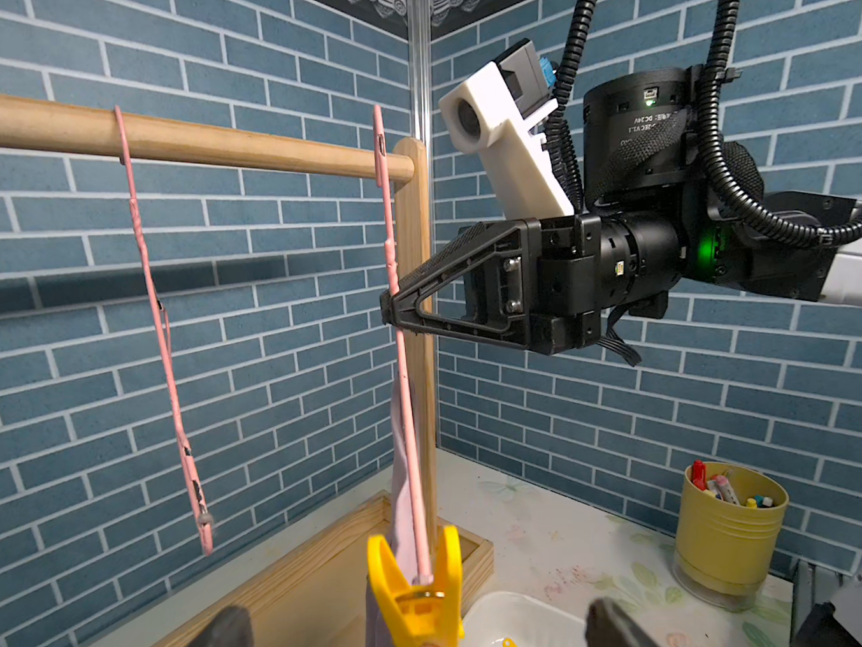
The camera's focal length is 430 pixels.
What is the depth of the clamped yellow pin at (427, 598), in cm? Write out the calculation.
Real size ≈ 2.9 cm
Edges: (378, 604), (461, 595)
Size in pixels = √((461 − 378)² + (604 − 595)²) = 83 px
Distance = focal length × real size / size in pixels = 430 × 2.9 / 83 = 15.0 cm
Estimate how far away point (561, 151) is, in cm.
26.0
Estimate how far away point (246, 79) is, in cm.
63.5
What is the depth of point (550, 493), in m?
0.850
